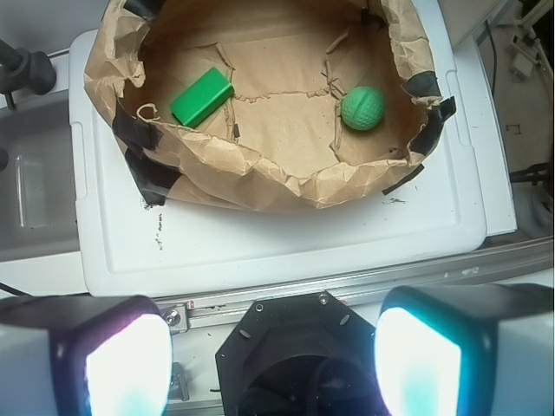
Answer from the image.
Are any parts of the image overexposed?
Yes, the glowing areas on the gripper at the bottom left and right are overexposed.
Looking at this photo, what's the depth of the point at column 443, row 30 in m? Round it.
0.29 m
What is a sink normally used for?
A sink is normally used for washing things such as hands or dishes.
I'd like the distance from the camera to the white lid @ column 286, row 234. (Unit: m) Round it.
0.28 m
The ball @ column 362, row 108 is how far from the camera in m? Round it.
0.26 m
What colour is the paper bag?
Brown
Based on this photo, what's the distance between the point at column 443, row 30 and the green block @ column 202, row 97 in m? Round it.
0.27 m
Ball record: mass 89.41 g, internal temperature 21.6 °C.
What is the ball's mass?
The ball's mass is 89.41 g.
